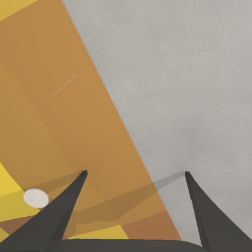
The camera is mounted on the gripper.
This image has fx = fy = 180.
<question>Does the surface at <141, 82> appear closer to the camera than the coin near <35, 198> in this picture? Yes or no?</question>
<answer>Yes.</answer>
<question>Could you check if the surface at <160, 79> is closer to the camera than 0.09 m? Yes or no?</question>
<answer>No.</answer>
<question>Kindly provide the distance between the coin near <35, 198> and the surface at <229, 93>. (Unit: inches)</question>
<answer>Somewhere around 7.4 in.</answer>
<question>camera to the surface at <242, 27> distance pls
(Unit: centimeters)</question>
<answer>10.7 cm from the camera.</answer>
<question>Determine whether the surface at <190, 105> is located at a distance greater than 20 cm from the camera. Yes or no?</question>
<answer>No.</answer>
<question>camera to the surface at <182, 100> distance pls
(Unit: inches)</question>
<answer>Looks like 5.1 in.</answer>
